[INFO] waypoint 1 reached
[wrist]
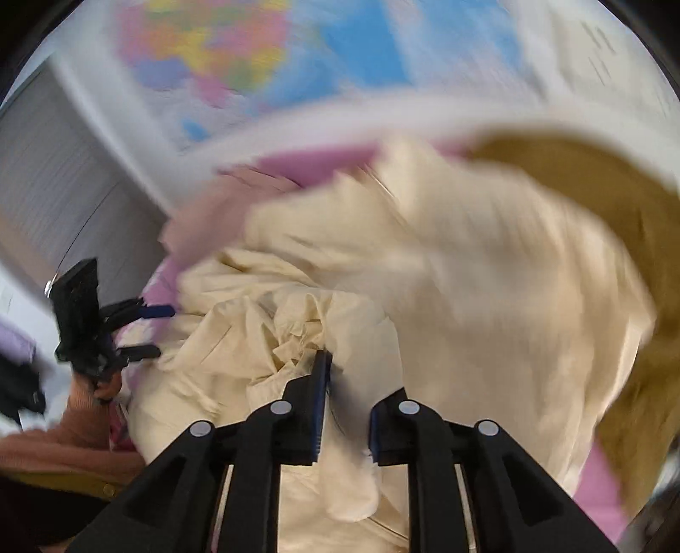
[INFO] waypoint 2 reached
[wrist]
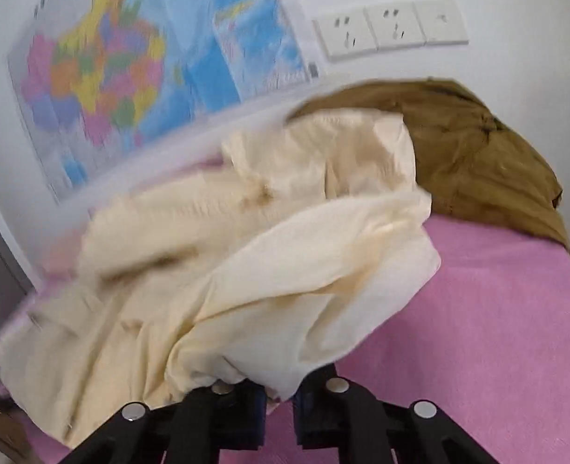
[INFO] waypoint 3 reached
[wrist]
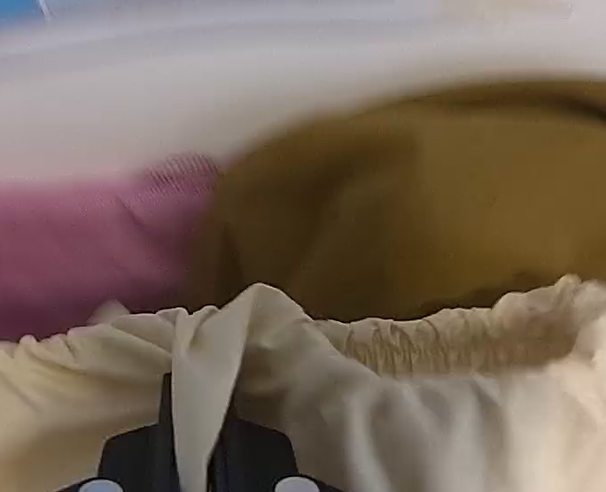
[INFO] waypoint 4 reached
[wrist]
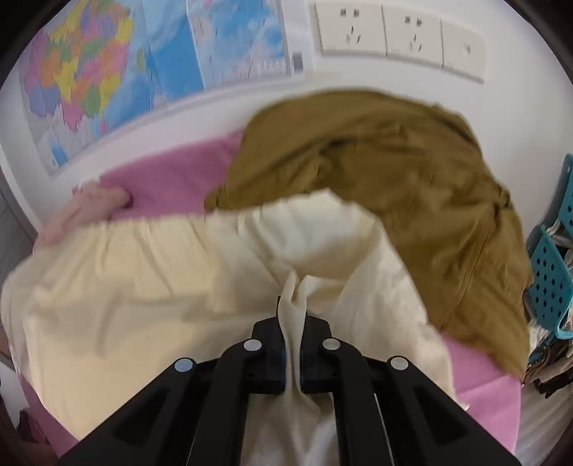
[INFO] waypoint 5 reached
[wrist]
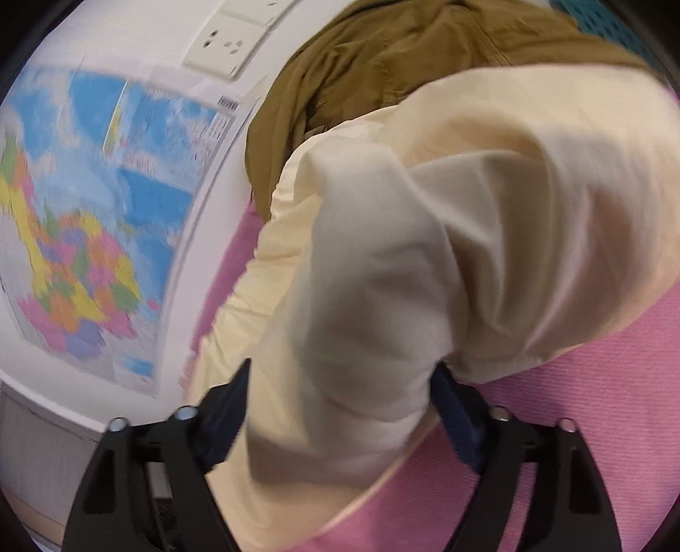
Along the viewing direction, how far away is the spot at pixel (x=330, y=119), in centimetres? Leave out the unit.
20.1
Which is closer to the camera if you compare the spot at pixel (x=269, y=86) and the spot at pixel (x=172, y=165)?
spot at pixel (x=269, y=86)
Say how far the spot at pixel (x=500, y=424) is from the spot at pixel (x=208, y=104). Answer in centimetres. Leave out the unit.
40.2
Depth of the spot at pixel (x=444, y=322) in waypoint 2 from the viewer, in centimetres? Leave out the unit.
14.6
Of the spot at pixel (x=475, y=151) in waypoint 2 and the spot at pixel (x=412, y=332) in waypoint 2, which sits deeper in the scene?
spot at pixel (x=475, y=151) in waypoint 2
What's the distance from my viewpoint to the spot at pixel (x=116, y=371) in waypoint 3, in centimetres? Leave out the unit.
12.2
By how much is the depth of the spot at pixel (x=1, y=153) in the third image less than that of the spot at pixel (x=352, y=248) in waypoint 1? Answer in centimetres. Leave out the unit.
4.2
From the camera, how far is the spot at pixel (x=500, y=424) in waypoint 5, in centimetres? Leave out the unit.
6.1
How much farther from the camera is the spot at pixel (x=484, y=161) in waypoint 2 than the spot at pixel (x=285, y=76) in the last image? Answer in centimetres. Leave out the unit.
5.0
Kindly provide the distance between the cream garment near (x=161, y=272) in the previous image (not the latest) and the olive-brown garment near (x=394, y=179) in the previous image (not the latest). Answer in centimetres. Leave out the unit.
21.4
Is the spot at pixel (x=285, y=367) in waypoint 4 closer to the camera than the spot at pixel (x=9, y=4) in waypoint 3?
yes
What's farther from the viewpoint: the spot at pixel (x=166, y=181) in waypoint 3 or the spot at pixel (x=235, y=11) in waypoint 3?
spot at pixel (x=166, y=181) in waypoint 3
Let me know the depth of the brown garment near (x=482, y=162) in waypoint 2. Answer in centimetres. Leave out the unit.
24.2
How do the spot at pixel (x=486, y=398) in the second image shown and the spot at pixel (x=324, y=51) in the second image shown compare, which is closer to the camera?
spot at pixel (x=486, y=398) in the second image shown
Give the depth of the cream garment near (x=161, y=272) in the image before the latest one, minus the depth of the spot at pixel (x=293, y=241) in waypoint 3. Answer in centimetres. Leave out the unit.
-3.4
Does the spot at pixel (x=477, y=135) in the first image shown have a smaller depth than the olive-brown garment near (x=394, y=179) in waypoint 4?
no
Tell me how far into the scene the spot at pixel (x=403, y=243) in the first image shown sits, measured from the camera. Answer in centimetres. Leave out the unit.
23.5
